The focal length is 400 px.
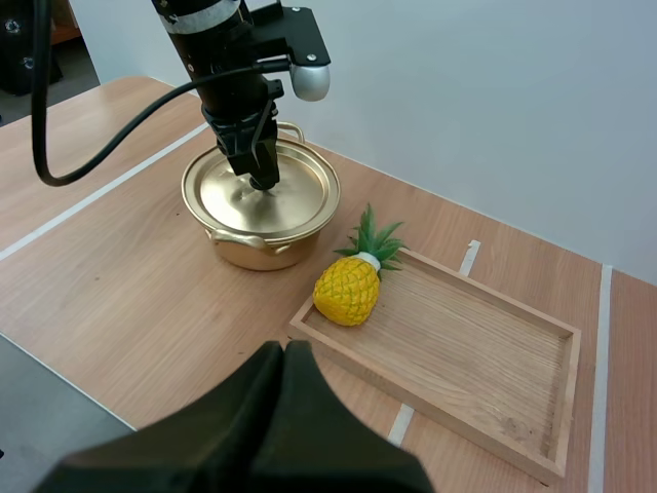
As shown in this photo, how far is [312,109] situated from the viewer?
0.590 metres

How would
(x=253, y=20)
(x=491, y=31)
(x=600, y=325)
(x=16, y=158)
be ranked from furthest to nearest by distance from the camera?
1. (x=16, y=158)
2. (x=600, y=325)
3. (x=491, y=31)
4. (x=253, y=20)

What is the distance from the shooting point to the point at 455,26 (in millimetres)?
428

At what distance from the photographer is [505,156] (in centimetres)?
49.3

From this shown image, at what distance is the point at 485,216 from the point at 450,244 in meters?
0.088

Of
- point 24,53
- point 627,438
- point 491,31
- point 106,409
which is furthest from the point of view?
point 24,53

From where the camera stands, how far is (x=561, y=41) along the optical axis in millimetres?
391

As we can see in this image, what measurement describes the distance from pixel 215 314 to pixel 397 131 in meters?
0.340

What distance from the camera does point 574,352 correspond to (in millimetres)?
394

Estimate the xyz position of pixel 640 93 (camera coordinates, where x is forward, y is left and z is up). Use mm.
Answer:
(388, -304, 154)

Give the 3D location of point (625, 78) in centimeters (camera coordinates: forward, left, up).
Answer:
(38.5, -28.8, 16.8)

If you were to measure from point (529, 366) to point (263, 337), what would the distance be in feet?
0.879

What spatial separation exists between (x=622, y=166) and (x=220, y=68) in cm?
43.1

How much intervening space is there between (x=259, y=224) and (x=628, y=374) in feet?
1.355

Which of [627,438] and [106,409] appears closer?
[106,409]

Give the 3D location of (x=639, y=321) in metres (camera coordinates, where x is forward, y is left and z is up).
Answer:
(0.459, -0.359, -0.083)

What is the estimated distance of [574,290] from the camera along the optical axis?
0.482 m

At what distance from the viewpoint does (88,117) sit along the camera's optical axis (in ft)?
2.009

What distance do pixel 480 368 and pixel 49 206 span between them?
1.723 ft

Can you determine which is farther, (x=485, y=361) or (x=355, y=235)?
(x=355, y=235)

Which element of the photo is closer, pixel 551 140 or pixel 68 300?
pixel 68 300

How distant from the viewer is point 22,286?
40.3 centimetres

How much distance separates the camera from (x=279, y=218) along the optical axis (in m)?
0.408
